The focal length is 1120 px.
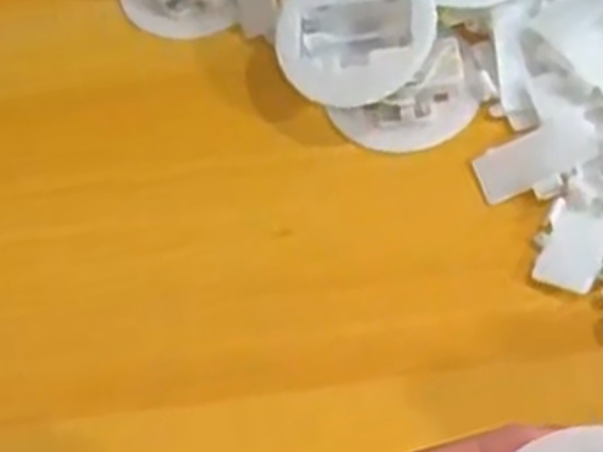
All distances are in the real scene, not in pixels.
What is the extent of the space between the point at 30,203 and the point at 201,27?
0.359 feet

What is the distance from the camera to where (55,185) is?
1.594 feet

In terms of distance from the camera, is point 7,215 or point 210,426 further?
point 7,215

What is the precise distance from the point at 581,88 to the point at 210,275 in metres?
0.167

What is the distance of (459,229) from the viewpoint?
1.449 ft

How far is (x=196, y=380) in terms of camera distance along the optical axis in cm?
42.9

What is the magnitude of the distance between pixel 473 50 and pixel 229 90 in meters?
0.107

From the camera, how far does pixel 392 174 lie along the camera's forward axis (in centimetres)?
46.1

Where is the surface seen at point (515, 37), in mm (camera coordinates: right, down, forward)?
(89, -78, 467)

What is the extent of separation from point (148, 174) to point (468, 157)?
136 millimetres

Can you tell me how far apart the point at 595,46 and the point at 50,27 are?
0.247m

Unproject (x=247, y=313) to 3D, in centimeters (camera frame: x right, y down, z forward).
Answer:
(-2.1, 3.4, 43.9)

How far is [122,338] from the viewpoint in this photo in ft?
1.457

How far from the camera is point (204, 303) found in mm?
446

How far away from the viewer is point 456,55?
469 mm

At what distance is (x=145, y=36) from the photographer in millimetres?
518

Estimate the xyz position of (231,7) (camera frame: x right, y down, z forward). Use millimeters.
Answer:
(-31, -97, 508)

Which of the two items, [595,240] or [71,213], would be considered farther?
[71,213]

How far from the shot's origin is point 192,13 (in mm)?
513

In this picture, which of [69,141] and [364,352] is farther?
[69,141]

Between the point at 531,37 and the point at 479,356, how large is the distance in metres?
0.140
